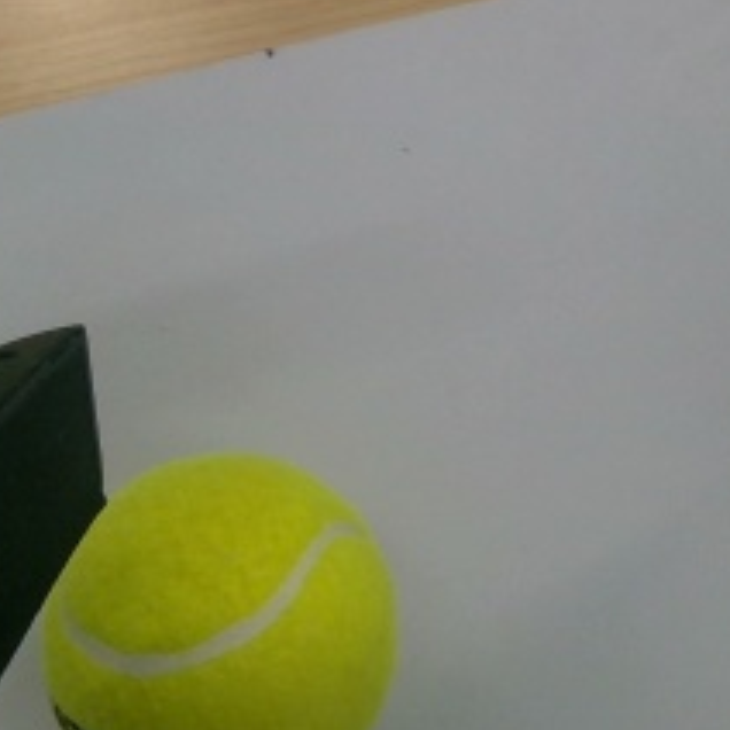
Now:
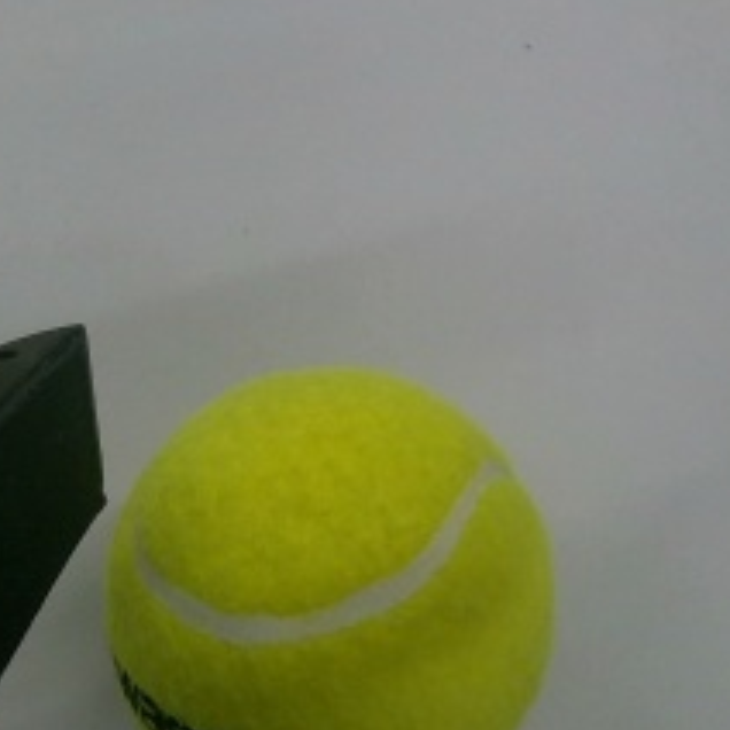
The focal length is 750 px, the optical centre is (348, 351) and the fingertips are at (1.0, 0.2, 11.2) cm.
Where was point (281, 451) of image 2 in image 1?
[167, 528]
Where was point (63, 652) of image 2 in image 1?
[10, 693]
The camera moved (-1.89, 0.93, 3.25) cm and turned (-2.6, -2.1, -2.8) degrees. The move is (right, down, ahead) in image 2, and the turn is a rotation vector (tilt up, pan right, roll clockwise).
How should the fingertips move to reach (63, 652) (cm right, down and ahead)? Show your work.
Same point in image 1: (10, 693)
Lens distortion: small
With the camera's turn undone = (10, 693) rotated by (2.6, 2.1, 2.8) degrees = (34, 632)
Shift in x = 34 - 63 = -29 px
Pixels from centre = 34 - 348 = -314 px
Depth = (focal length * move right - pixels from centre * move ahead) / shift = (750 * (-1.89) - (-314) * 3.25) / (-29) = (-1417.5 - (-1020.5)) / (-29) = -397 / (-29) = 13.7 cm
Right of the camera = (x - centre x) * depth / focal length = (63 - 348) * 13.7 / 750 = -5.2 cm
Down from the camera = (y - centre y) * depth / focal length = (652 - 351) * 13.7 / 750 = 5.5 cm
Offset = (right, down, depth) - fingertips = (-5.2, 5.5, 13.7) - (1.0, 0.2, 11.2) = (-6.2, 5.3, 2.5) cm
Between the fingers? no
